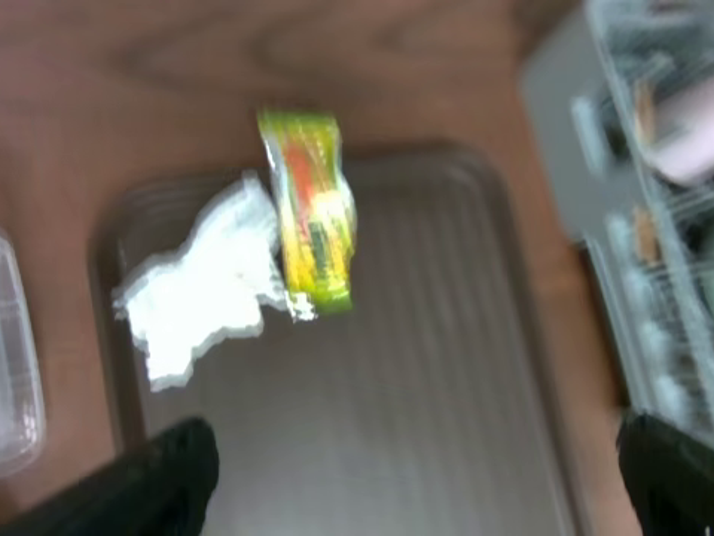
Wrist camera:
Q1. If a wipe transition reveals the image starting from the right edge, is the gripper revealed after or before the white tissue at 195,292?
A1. before

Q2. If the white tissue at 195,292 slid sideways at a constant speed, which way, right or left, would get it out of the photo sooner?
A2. left

